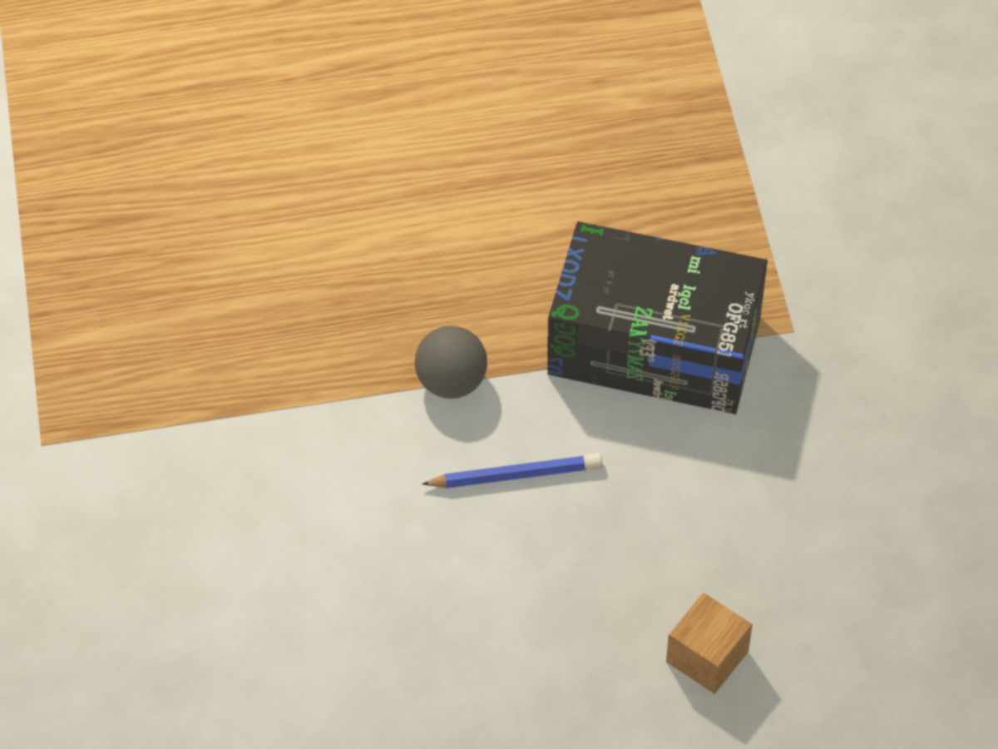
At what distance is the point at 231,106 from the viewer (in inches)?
68.11

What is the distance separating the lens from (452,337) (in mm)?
1580

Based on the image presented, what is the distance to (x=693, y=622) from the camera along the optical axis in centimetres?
148.8

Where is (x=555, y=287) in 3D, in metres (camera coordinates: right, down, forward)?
(0.034, -0.053, 1.651)

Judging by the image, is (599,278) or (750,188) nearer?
(599,278)

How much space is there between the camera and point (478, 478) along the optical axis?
5.148 feet

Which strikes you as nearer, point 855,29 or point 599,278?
point 599,278

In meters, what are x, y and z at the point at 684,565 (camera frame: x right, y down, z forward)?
(0.105, 0.108, 1.546)

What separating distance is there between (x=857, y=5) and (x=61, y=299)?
1.796ft

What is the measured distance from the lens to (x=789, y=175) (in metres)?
1.697

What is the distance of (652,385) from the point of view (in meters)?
1.596

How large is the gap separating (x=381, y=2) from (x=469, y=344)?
0.303 m

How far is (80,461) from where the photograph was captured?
5.208ft

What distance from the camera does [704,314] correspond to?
1.566 meters

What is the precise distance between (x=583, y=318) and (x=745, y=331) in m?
0.093

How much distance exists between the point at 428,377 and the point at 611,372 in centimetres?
10.8

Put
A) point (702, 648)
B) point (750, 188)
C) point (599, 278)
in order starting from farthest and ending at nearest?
point (750, 188), point (599, 278), point (702, 648)
